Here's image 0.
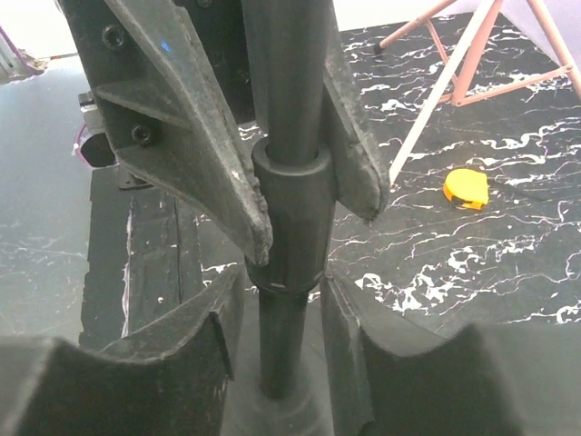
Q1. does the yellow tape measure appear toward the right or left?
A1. right

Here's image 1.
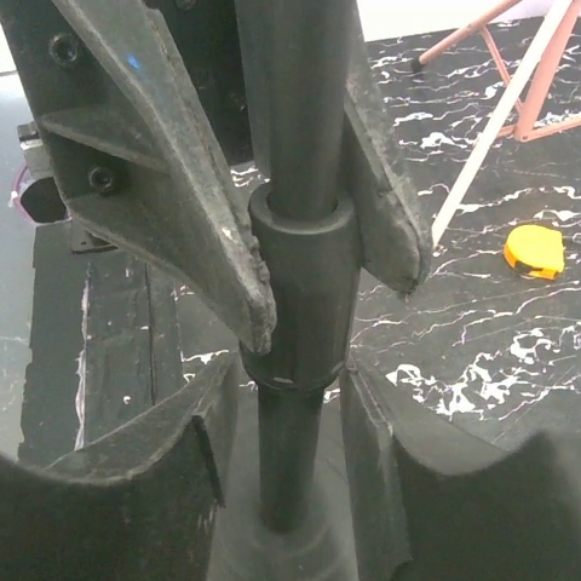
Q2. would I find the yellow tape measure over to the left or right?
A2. right

